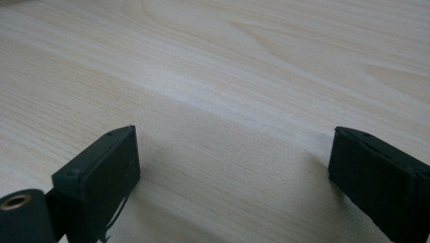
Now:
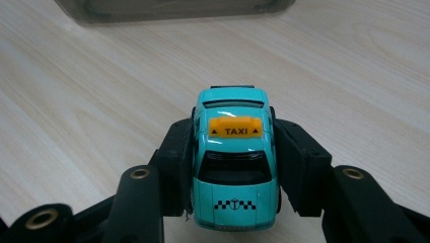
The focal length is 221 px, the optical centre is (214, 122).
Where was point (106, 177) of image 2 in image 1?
out of view
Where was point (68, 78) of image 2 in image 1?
out of view
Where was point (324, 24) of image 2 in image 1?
[93, 0]
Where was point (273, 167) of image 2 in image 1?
out of view
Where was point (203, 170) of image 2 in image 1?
out of view
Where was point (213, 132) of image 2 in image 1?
out of view
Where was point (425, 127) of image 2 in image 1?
[170, 90]
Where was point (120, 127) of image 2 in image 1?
out of view
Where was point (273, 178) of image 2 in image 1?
out of view
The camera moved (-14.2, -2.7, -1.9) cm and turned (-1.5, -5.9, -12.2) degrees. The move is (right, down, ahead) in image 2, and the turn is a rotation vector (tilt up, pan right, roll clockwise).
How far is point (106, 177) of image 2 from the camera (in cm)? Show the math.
Same point in image 1: out of view, so can't triangulate
Estimated depth ≈ 12.5 cm
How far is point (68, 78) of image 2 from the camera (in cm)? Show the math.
Same point in image 1: out of view, so can't triangulate
Estimated depth ≈ 15.8 cm
